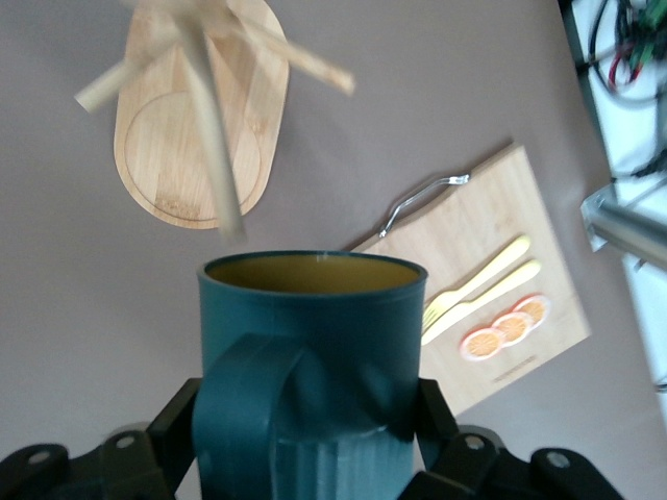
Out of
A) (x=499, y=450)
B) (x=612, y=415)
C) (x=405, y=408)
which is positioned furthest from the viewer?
(x=612, y=415)

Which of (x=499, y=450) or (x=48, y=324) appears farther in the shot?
(x=48, y=324)

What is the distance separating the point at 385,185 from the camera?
42.9cm

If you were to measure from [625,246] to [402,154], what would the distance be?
281 millimetres

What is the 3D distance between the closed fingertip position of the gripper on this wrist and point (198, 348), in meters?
0.347

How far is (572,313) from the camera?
1.818ft

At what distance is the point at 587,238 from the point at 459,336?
8.15 inches

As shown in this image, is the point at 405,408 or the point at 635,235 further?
the point at 635,235

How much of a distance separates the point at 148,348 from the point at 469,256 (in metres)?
0.384

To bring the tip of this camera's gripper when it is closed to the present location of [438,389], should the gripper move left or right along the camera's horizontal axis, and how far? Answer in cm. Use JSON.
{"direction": "right", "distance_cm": 4.7}

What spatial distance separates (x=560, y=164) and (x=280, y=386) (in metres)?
0.472

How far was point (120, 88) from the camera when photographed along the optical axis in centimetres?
33.6

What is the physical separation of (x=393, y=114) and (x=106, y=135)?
26.5 centimetres

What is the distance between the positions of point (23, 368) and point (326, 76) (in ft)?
1.499

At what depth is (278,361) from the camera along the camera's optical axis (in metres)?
0.100

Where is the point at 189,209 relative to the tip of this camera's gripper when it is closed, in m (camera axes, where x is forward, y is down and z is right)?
(0.226, -0.105, -0.133)

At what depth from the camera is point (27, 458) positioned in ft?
0.320

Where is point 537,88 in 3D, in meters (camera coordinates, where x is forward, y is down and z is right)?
(0.415, -0.172, 0.207)

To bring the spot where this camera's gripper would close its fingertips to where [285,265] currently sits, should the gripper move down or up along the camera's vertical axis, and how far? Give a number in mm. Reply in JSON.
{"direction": "up", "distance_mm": 58}

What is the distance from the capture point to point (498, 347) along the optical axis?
543 mm

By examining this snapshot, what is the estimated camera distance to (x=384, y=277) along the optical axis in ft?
0.534

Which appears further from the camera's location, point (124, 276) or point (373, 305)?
point (124, 276)

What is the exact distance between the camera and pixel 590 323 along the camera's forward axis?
0.591m

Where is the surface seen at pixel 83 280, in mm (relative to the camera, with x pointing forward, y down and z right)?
(407, 27, -257)

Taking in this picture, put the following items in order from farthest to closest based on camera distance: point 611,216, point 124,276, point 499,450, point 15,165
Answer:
point 611,216, point 124,276, point 15,165, point 499,450

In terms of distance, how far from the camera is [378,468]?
12.2 cm

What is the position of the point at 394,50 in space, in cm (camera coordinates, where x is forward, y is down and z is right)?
(37.2, -18.9, 5.3)
